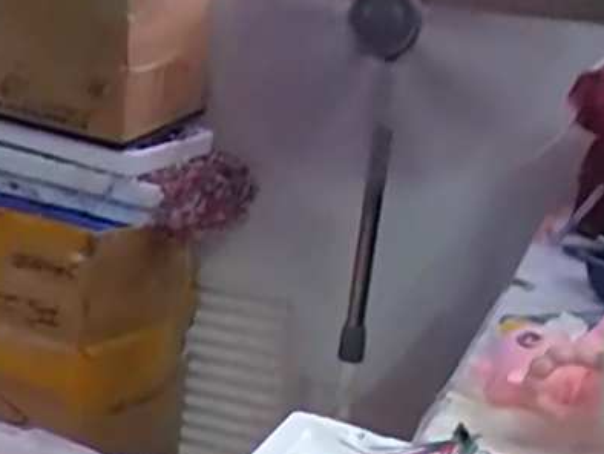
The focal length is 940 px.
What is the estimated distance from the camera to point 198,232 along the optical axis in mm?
1503

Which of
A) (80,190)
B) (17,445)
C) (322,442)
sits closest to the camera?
(322,442)

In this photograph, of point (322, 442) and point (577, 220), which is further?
point (577, 220)

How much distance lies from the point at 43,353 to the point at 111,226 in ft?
0.716

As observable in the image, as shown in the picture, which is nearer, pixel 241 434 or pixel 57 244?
pixel 57 244

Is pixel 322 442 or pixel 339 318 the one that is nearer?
pixel 322 442

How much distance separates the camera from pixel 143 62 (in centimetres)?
147.0

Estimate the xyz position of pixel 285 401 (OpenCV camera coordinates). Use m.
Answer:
(-0.030, 0.327, 1.747)

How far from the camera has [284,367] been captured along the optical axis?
5.688 feet

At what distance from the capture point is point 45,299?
1394 mm

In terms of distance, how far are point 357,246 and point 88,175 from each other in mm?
437

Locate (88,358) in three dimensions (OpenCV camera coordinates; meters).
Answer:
(-0.318, 0.195, 1.377)

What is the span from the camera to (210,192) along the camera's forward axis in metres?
1.538

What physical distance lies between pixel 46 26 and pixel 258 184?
0.449 metres

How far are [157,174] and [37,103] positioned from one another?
0.720ft

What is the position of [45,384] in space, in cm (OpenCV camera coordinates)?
(-38.6, 23.6, 138.6)

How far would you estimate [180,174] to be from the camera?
147.0 cm

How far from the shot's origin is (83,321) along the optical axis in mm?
1364

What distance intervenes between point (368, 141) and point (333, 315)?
0.373 m

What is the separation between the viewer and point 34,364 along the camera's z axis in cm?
139.8

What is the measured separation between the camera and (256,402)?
1.778 m

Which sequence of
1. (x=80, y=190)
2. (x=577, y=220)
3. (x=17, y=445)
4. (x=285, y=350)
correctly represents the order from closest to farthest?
1. (x=17, y=445)
2. (x=577, y=220)
3. (x=80, y=190)
4. (x=285, y=350)

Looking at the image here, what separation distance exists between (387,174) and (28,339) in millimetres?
590
